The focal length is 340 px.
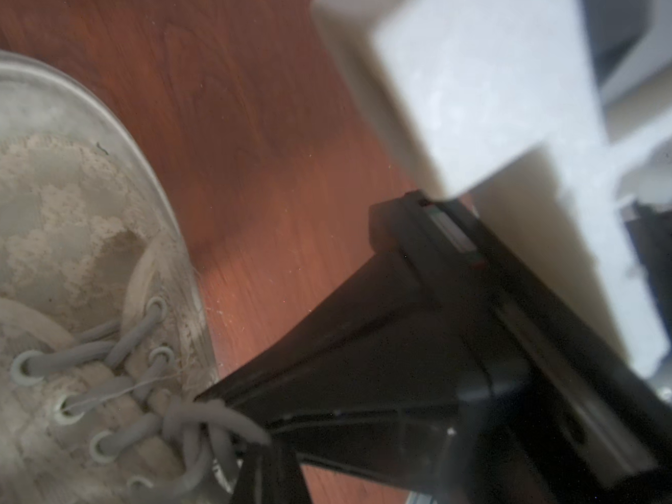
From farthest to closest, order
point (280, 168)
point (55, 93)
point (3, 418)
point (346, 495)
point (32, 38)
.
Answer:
point (346, 495), point (280, 168), point (32, 38), point (55, 93), point (3, 418)

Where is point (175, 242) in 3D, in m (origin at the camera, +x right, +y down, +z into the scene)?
(-0.062, -0.003, 0.124)

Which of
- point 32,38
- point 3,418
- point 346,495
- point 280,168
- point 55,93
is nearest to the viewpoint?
point 3,418

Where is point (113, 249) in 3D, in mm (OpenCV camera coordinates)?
(-76, -1, 105)

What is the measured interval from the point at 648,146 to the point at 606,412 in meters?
0.04

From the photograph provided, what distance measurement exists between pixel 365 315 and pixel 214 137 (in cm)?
15.2

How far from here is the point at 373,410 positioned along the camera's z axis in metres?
0.09

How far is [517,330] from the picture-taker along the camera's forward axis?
0.09 metres

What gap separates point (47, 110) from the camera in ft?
0.30

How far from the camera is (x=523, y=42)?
0.05 meters

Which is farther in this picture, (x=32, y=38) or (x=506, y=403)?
(x=32, y=38)

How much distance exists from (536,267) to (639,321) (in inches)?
0.74

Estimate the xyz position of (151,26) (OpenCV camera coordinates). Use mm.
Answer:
(-99, -114, 171)

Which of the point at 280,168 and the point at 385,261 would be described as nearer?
the point at 385,261

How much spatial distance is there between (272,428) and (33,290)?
0.261 feet

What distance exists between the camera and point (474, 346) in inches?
3.33

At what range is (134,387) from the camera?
97 millimetres

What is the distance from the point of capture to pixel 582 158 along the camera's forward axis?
0.06m

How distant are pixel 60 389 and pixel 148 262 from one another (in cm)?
4.4

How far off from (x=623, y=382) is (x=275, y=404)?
0.07 metres

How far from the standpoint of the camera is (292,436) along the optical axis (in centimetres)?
9.3

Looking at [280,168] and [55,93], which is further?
[280,168]

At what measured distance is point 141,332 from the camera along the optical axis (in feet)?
0.34
